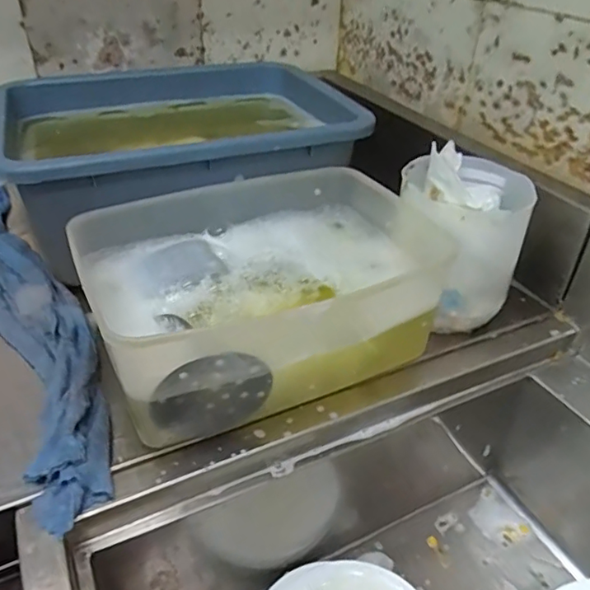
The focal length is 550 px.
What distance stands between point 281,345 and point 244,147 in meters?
0.305

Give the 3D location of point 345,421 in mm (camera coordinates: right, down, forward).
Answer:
(54, 134, 578)

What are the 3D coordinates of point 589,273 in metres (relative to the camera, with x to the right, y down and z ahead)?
(0.368, -0.027, 0.681)

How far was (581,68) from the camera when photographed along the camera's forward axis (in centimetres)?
67.6

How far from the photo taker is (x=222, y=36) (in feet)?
3.387

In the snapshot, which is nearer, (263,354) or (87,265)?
(263,354)

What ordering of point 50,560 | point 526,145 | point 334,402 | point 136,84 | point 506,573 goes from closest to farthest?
point 50,560 → point 334,402 → point 506,573 → point 526,145 → point 136,84

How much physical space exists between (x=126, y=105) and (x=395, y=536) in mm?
805

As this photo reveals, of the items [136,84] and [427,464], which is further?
[136,84]

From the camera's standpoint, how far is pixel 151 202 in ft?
2.092

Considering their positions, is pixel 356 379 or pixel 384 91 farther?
pixel 384 91

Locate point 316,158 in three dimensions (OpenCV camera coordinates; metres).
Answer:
(0.028, -0.182, 0.730)

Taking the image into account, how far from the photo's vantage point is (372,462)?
2.326 feet

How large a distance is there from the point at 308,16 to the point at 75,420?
2.936 ft

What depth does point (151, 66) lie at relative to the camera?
989 millimetres

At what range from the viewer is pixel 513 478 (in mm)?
775

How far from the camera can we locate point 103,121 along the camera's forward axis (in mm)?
905

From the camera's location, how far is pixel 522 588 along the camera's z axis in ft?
2.181

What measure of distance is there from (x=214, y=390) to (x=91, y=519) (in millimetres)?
155

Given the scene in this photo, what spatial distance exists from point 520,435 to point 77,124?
0.843 meters

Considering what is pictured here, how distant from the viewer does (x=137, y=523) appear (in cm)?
50.5

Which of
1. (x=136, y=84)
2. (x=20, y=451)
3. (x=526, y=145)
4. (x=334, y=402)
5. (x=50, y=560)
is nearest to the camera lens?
(x=50, y=560)

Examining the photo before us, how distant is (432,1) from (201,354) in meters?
0.725
